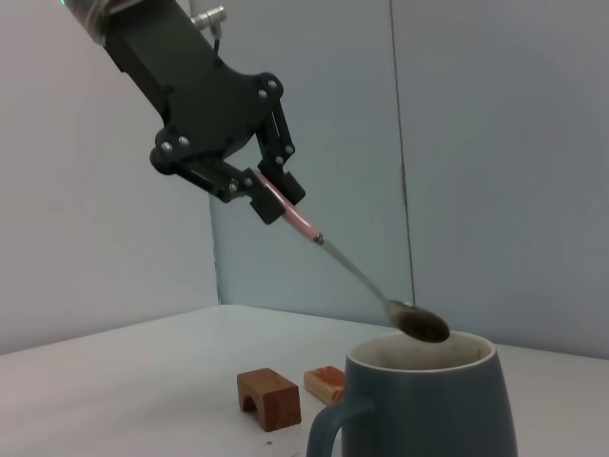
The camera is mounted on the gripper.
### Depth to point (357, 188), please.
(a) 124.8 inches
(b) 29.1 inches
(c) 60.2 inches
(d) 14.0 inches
(b) 29.1 inches

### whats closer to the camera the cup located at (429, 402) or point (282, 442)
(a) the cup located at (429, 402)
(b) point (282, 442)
(a) the cup located at (429, 402)

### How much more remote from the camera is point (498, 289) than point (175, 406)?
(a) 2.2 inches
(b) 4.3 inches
(b) 4.3 inches

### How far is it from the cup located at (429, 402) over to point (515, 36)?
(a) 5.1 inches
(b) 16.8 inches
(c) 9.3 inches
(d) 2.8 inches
(b) 16.8 inches

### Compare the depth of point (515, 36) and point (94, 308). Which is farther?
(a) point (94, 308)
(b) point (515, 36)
(a) point (94, 308)

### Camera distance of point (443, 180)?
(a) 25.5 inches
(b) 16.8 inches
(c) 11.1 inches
(a) 25.5 inches

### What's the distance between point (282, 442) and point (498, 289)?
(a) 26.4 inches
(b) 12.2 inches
(b) 12.2 inches

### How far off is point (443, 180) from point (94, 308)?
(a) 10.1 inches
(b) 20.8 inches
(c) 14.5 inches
(b) 20.8 inches

